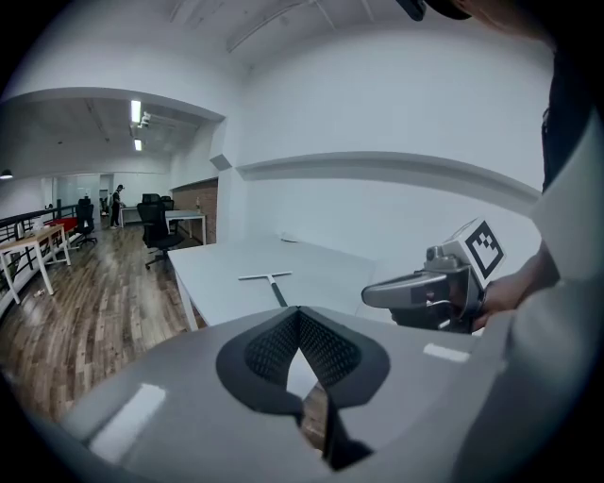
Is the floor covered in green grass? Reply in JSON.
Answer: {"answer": "no"}
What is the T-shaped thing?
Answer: It looks like a squeegee with a dark handle.
hey which is further back, the surface at [285, 160] or the surface at [363, 117]
Answer: The surface at [285, 160].
Quick one: depth of the surface at [349, 215] (cm)?
Answer: 106.7 centimeters.
How much further away from here is the surface at [234, 242] than the squeegee @ [278, 293] (cm)?
Answer: 56.6 centimeters.
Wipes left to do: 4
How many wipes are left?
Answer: There are 4 wipes left to do.
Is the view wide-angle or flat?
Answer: It is a wide-angle fisheye view with curved, dark corners.
Could you check which is nearer to the camera, the surface at [415, 177] or the surface at [203, 144]?
Answer: The surface at [415, 177].
